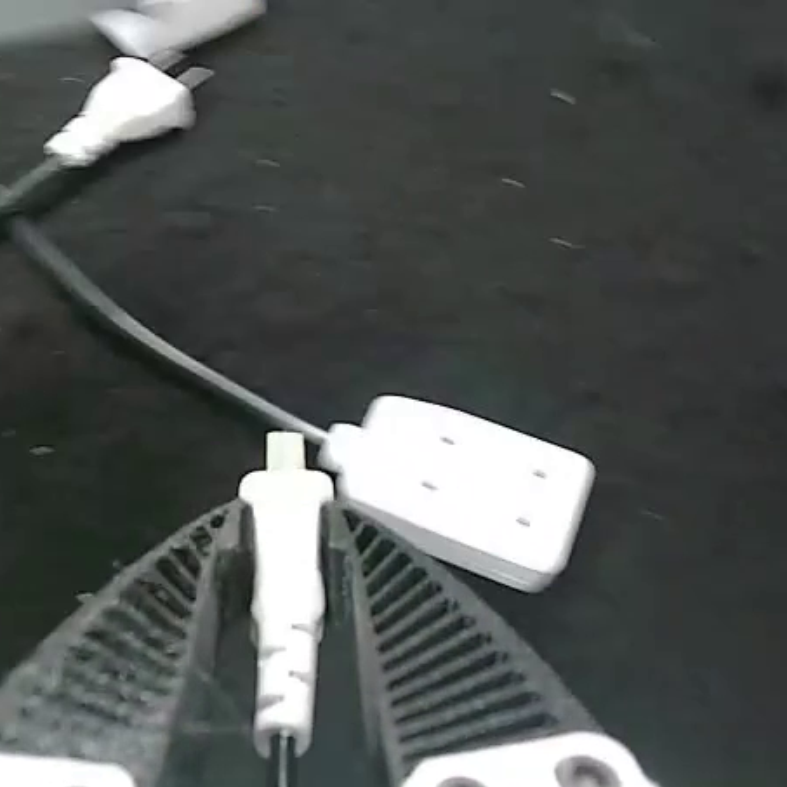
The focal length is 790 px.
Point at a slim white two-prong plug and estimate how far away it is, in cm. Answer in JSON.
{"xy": [127, 108], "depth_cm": 23.0}
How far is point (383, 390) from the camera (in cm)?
19.9
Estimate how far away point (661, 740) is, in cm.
16.4
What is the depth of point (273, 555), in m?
0.124
